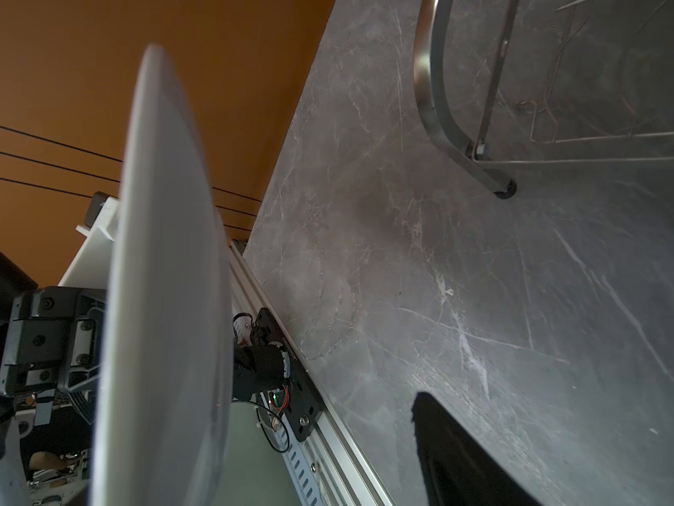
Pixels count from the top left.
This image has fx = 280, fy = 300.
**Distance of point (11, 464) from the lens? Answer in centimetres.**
23.4 centimetres

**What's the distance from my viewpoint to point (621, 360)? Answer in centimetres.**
20.9 centimetres

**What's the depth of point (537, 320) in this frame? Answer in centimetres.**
24.0 centimetres

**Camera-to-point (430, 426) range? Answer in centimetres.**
8.8 centimetres

